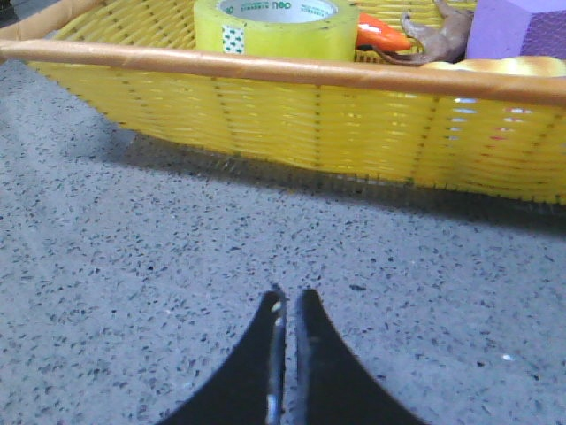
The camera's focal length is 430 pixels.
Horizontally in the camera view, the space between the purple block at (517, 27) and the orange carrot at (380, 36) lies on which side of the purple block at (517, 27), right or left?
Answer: Left
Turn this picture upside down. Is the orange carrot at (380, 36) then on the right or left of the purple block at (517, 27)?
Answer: Right
